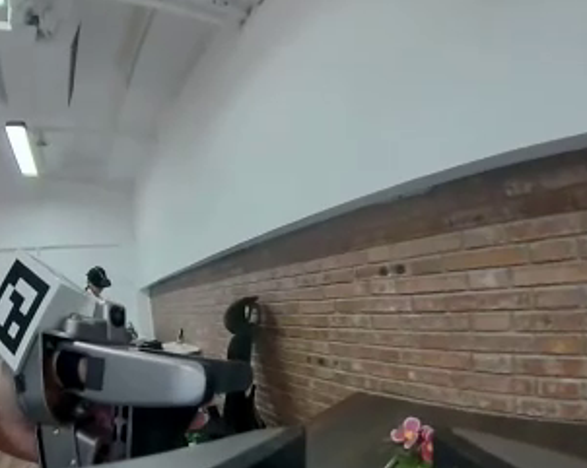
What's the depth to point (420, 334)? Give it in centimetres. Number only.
79.4
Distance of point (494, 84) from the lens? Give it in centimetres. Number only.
54.3
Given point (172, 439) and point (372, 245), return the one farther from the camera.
point (372, 245)
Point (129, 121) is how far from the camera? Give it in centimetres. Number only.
304.5
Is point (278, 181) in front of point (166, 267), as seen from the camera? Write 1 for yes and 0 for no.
1
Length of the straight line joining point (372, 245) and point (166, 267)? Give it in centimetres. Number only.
227.2
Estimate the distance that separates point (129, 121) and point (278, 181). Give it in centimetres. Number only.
268.3
